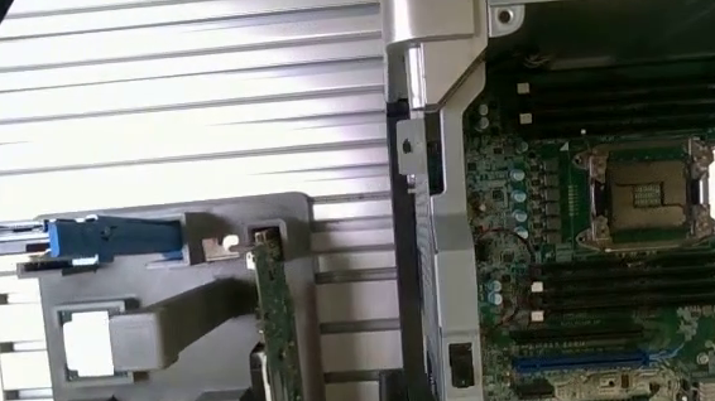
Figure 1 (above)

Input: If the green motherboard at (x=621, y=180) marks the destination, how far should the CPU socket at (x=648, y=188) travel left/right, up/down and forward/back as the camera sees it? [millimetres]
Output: Left 20 mm / up 5 mm / back 0 mm
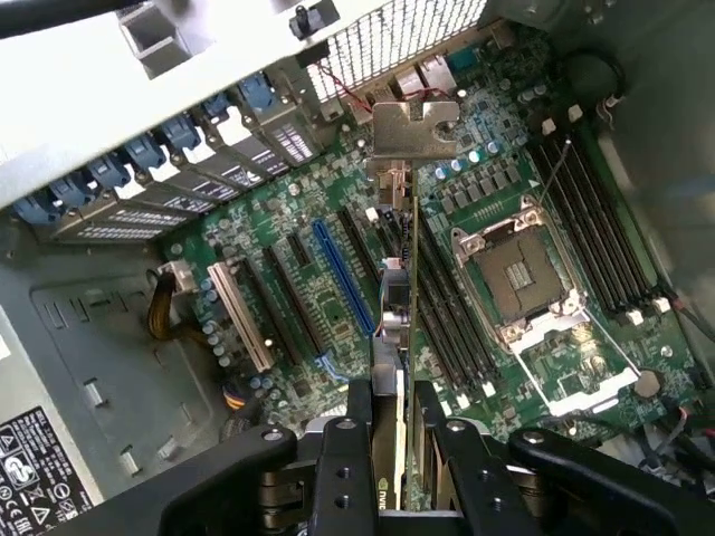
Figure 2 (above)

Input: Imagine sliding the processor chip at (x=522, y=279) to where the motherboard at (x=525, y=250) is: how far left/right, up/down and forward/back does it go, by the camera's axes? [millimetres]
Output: Right 2 mm / up 21 mm / back 2 mm
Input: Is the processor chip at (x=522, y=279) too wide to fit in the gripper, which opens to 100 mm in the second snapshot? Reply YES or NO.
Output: NO
